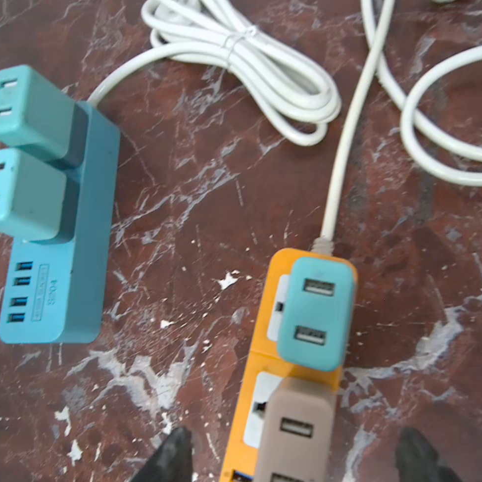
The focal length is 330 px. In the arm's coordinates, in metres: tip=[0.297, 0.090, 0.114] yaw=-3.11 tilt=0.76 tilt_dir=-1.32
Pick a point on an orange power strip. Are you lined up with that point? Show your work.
Orange power strip: at (264, 359)
Where the gripper would land, going straight down: (310, 420)
Offset right in the image ≈ -0.030 m
Offset up in the image ≈ 0.020 m
Image right, in the arm's axes = (cos(yaw), sin(yaw)) = (cos(-3.11), sin(-3.11)) = (-1.000, -0.032)
Image up, in the arm's axes = (-sin(yaw), cos(yaw)) = (0.032, -1.000)
Move = offset right · image right + offset up · image up = -0.030 · (-1.000, -0.032) + 0.020 · (0.032, -1.000) = (0.031, -0.019) m
New position = tip + move = (0.297, 0.090) + (0.031, -0.019) = (0.328, 0.071) m
Length of the move = √(0.031² + (-0.019)²) = 0.036 m
Lined up (within 0.02 m)? 0.036 ≥ 0.02, so no
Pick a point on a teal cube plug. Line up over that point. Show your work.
Teal cube plug: at (20, 186)
Where the gripper would land, going straight down: (310, 420)
Offset right in the image ≈ -0.160 m
Offset up in the image ≈ 0.103 m
Image right, in the arm's axes = (cos(yaw), sin(yaw)) = (cos(-3.11), sin(-3.11)) = (-1.000, -0.032)
Image up, in the arm's axes = (-sin(yaw), cos(yaw)) = (0.032, -1.000)
Move = offset right · image right + offset up · image up = -0.160 · (-1.000, -0.032) + 0.103 · (0.032, -1.000) = (0.163, -0.098) m
New position = tip + move = (0.297, 0.090) + (0.163, -0.098) = (0.460, -0.008) m
Length of the move = √(0.163² + (-0.098)²) = 0.190 m
Lined up before the move (within 0.02 m)? 0.190 ≥ 0.02, so no
